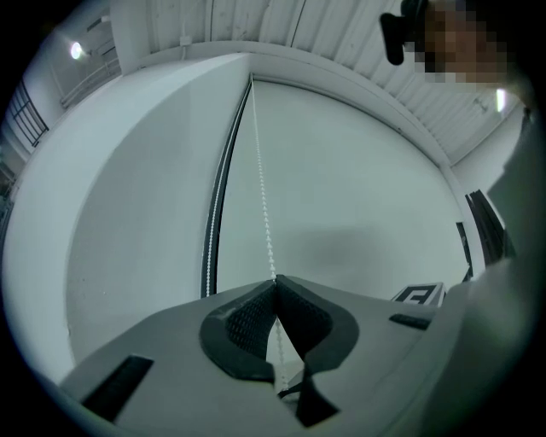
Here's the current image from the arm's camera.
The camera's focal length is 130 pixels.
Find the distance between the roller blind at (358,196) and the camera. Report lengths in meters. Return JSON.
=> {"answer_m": 0.328}
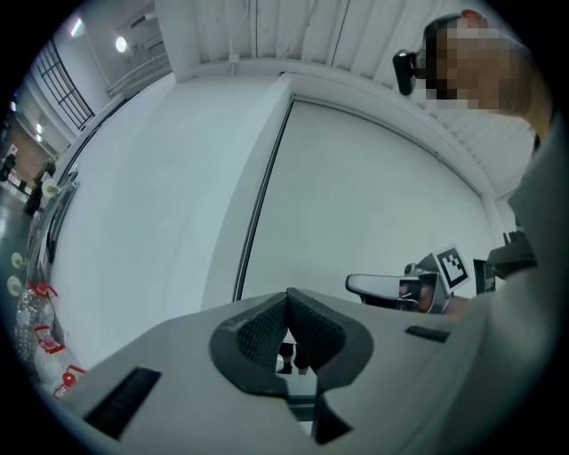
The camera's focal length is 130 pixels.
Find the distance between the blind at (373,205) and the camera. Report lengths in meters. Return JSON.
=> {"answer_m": 0.555}
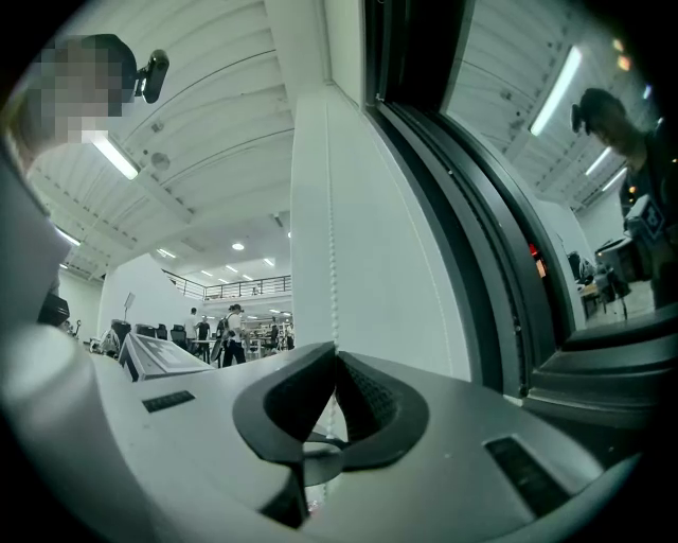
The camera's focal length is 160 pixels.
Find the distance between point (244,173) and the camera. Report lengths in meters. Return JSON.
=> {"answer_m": 1.312}
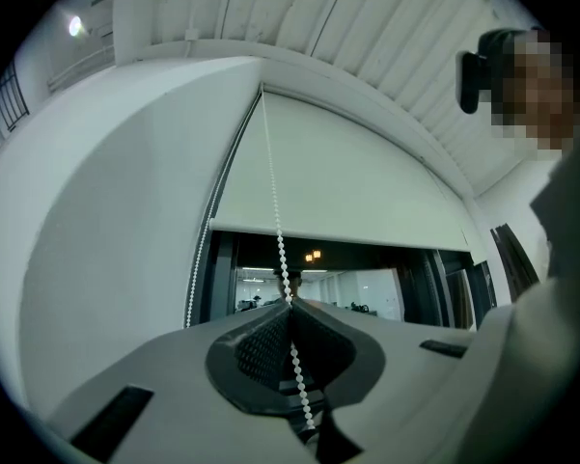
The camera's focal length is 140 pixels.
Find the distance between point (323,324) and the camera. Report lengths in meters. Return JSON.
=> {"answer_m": 0.070}
